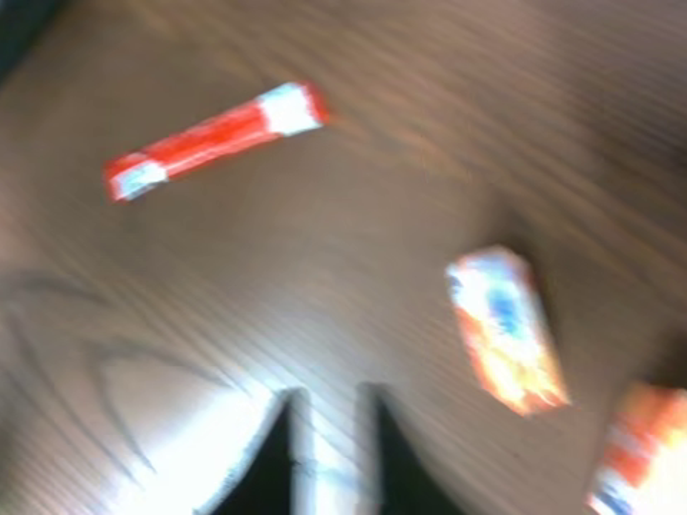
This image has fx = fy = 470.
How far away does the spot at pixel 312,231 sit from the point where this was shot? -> 30.3 centimeters
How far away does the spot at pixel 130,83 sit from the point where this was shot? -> 33.3 centimeters
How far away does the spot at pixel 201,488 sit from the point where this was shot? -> 28.6 centimeters
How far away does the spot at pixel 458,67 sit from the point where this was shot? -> 30.8 centimeters
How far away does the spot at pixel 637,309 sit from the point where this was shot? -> 27.5 centimeters
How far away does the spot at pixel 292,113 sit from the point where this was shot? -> 30.7 centimeters
